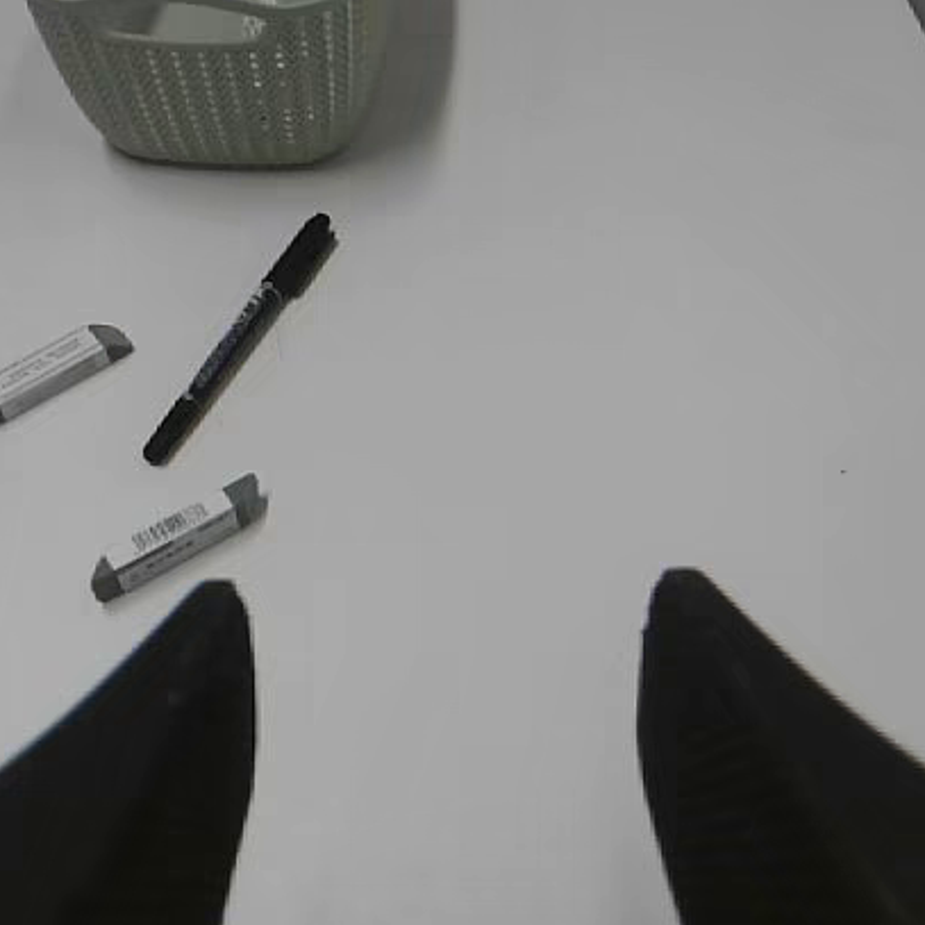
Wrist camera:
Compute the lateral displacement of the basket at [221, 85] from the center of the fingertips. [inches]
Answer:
3.5 in left.
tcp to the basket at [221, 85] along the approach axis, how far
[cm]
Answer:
38.3 cm.
